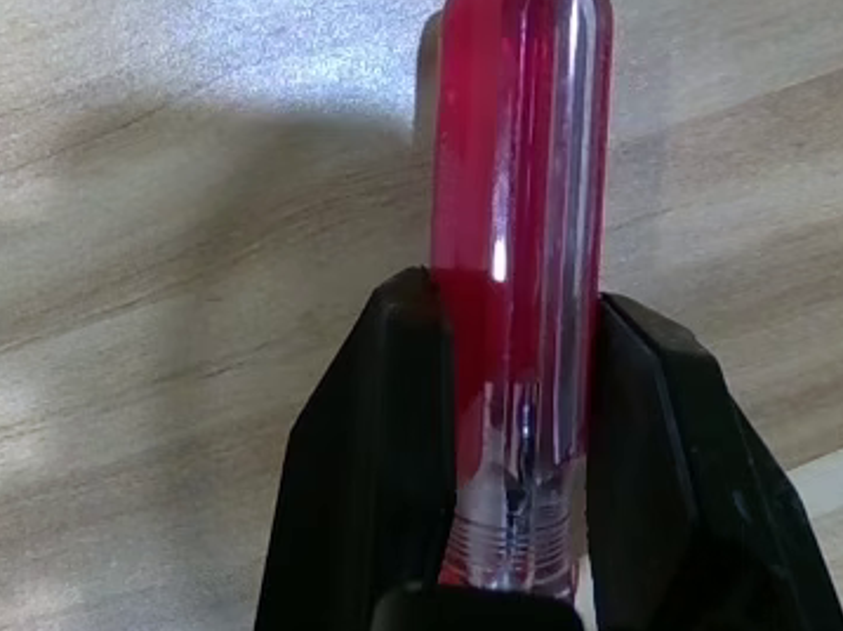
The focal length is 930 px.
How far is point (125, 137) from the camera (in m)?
0.123
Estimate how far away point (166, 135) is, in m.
0.124
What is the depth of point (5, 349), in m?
0.123
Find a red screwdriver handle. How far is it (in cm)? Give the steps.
Pixel: (519, 170)
Edge pixels: (433, 278), (598, 287)
Size in pixels = √((598 − 433)² + (287 − 278)²) = 165 px
Physical size ≈ 2.0 cm
Distance from the camera = focal length × physical size / size in pixels = 930 × 2.0 / 165 = 11.3 cm
